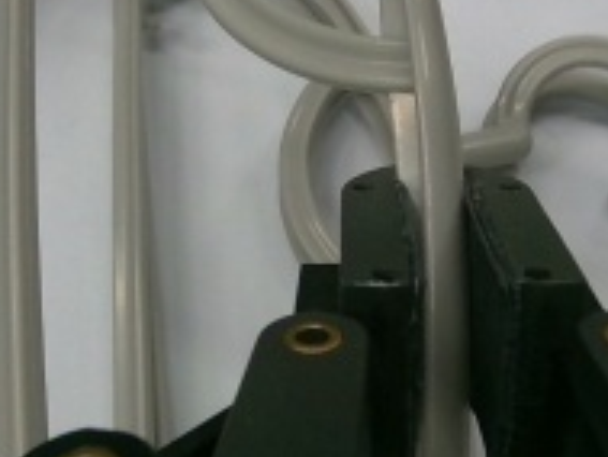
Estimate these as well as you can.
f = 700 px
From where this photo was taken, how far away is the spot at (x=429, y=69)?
8.4 cm
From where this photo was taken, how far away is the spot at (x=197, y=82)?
28.9 cm
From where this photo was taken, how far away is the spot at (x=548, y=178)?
23.0 cm
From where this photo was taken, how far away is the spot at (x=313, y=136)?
24.4 cm
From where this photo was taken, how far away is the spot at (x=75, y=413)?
22.1 cm
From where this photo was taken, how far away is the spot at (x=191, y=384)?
21.8 cm
